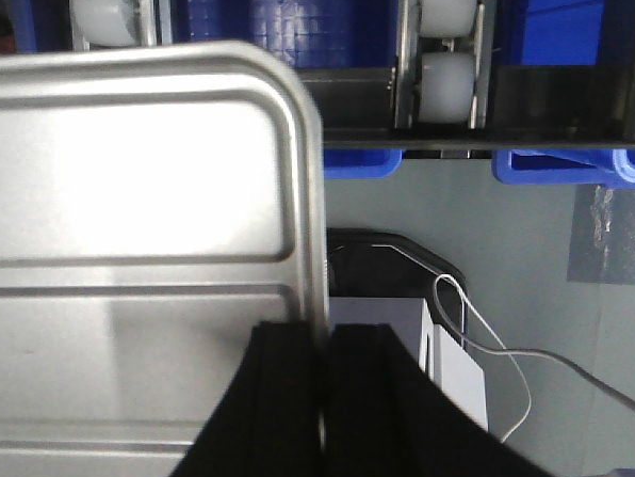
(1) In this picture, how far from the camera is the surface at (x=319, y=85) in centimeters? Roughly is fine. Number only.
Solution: 22
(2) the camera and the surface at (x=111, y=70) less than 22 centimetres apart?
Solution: Yes.
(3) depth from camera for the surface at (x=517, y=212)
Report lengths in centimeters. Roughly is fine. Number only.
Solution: 95
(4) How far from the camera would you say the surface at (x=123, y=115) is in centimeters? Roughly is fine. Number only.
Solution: 13
